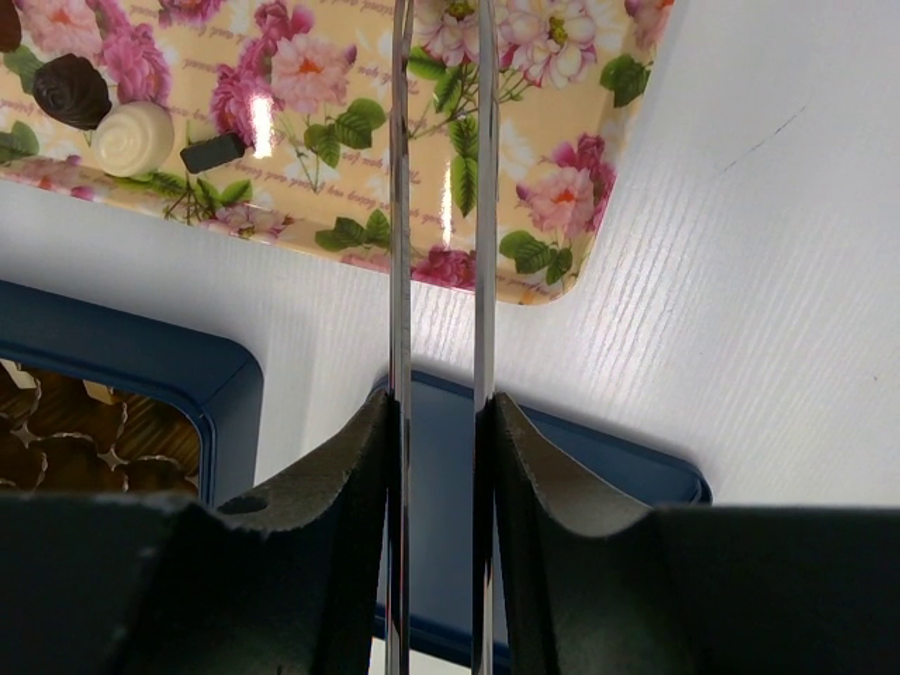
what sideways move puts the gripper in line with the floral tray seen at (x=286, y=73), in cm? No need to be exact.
left by 7 centimetres
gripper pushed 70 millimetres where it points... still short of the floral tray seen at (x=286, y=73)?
yes
